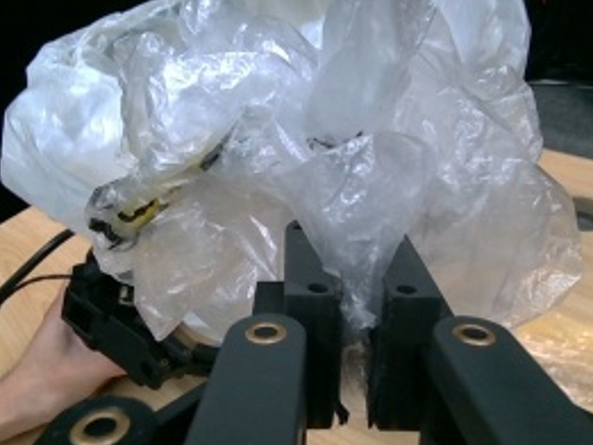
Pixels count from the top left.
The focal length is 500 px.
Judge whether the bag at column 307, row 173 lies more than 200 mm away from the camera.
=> no
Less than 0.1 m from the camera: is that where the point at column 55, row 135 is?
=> no
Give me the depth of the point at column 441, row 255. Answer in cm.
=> approx. 11.1 cm
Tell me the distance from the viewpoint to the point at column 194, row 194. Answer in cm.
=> approx. 12.3 cm
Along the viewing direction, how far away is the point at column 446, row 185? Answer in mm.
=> approx. 107 mm
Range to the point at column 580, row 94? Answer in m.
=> approx. 1.783 m
